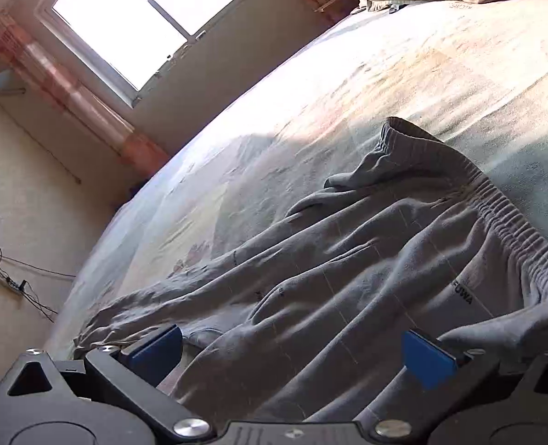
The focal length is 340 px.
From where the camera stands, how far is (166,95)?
8.092ft

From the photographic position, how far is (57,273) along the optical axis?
1987 millimetres

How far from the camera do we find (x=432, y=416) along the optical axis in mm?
55

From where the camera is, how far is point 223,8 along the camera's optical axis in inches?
83.67

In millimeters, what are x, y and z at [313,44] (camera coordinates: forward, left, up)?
(1220, -145, 708)

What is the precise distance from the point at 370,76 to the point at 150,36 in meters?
2.498

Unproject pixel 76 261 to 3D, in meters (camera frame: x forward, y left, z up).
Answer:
(2.172, 1.436, -0.253)

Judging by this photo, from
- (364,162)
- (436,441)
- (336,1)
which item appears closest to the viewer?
(436,441)

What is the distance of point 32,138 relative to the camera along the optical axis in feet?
7.576

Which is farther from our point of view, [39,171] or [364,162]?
[39,171]

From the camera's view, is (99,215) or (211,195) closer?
(211,195)

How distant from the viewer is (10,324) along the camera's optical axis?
1.509 m

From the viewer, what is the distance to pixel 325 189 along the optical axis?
29.4cm

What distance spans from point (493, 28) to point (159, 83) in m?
2.541

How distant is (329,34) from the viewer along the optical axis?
1.159m

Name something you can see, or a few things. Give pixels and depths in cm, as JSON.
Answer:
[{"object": "elastic waistband", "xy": [511, 228], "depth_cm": 15.3}]

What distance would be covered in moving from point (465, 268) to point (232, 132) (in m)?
0.831

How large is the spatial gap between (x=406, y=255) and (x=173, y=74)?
2.620 m
